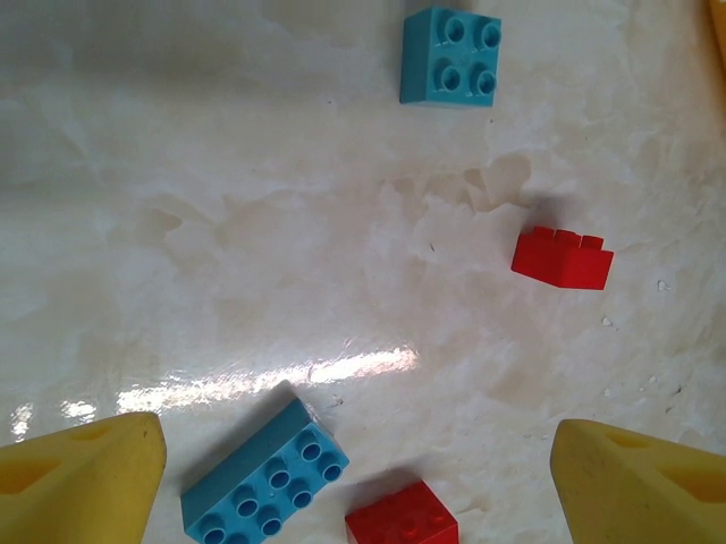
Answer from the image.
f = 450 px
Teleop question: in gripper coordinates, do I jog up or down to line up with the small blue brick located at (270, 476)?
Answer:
Move down.
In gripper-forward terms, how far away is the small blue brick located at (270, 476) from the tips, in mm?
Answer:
I'd say 52 millimetres.
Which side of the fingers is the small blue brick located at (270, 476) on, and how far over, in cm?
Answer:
I'd say 3.4 centimetres to the left.
